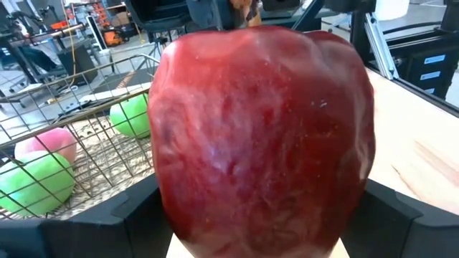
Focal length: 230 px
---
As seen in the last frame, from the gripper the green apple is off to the left.
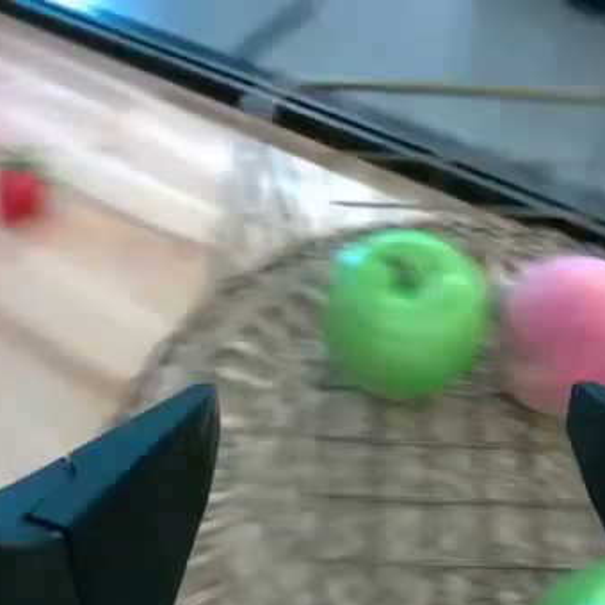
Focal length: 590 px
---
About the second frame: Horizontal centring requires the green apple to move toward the left.
